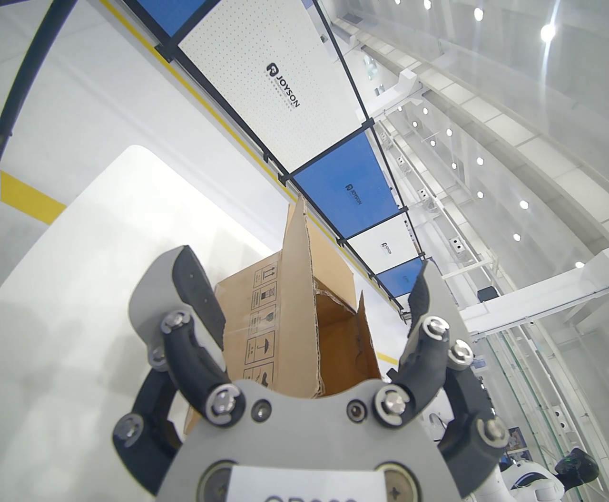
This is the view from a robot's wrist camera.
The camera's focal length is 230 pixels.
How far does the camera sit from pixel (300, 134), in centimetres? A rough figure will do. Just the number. 225
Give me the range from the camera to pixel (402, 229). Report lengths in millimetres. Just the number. 3512
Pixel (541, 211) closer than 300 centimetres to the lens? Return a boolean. false
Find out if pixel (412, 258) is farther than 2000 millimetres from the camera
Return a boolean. true
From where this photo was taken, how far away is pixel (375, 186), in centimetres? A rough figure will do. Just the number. 287
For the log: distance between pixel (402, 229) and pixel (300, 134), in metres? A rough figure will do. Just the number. 2.15
